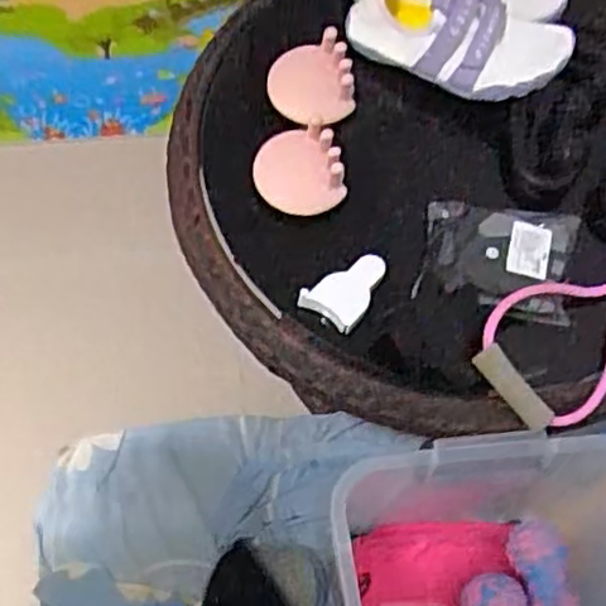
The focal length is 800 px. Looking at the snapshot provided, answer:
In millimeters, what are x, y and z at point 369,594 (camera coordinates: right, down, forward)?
(74, 330, 878)

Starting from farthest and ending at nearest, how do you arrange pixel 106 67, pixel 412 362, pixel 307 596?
pixel 106 67 > pixel 307 596 > pixel 412 362

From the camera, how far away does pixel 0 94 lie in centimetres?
155.5

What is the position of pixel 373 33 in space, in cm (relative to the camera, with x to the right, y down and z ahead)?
(7.0, -28.3, 92.8)

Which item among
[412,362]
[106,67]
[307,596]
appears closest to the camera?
[412,362]

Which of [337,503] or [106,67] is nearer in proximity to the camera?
[337,503]

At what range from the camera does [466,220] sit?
0.859 metres

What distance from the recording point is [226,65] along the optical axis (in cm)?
97.2

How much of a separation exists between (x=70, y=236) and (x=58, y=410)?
0.355 meters

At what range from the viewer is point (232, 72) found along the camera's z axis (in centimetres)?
96.3

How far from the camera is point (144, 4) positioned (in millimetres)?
1702

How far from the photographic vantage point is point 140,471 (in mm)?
943

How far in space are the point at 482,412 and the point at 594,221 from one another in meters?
0.235

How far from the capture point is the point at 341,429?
1.013 meters

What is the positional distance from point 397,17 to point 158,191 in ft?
2.418

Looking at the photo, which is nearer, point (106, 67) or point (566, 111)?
point (566, 111)

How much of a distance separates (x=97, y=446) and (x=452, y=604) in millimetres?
463

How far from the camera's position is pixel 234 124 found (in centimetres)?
93.3

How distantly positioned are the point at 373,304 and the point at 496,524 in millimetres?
340

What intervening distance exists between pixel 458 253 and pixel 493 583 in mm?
359

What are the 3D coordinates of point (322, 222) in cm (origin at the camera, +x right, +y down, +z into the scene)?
(1.7, -7.9, 86.6)

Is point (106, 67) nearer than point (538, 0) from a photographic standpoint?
No

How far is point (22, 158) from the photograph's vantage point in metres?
1.540
